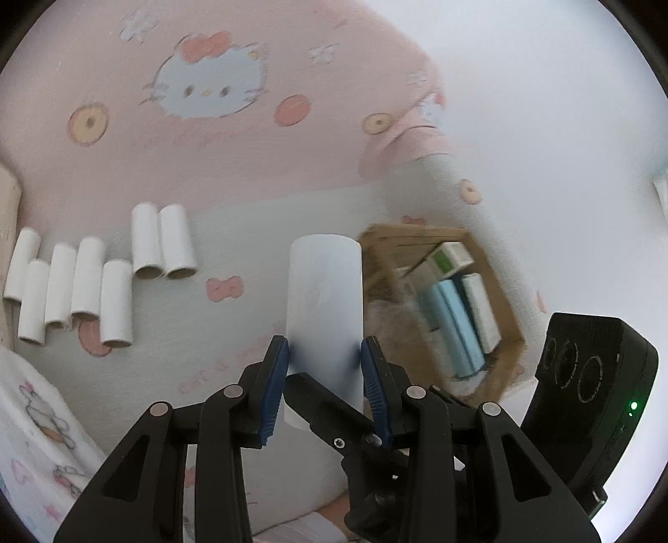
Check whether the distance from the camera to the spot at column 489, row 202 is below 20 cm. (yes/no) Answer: No.
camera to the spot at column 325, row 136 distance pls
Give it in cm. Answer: It's roughly 47.2 cm from the lens.
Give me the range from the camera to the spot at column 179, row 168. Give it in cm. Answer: Approximately 33.4 cm.
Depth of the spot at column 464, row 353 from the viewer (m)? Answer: It's 0.342 m away.
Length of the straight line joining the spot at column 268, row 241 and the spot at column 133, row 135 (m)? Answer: Approximately 0.287 m.
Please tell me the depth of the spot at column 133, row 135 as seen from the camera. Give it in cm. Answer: It's roughly 24.5 cm from the lens.
